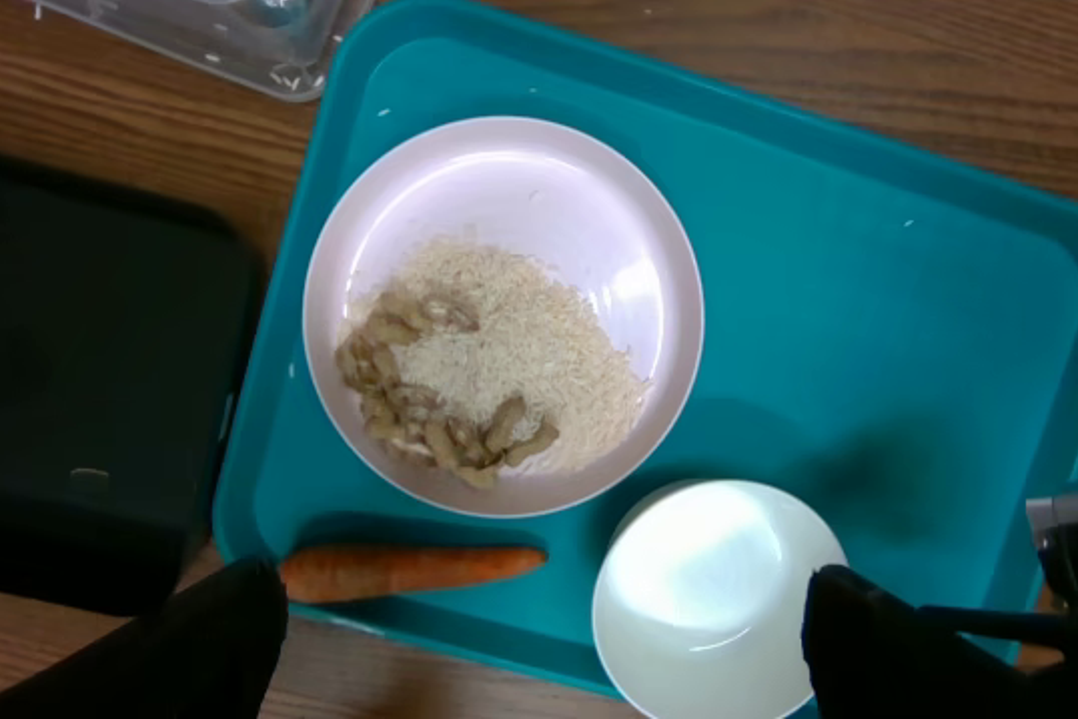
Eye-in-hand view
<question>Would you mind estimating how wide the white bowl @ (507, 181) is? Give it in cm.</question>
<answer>18.6 centimeters</answer>
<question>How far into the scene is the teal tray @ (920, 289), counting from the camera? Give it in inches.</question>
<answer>13.0 inches</answer>
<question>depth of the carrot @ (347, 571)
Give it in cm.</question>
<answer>30.0 centimeters</answer>
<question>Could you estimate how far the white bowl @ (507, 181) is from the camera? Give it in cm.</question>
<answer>31.1 centimeters</answer>
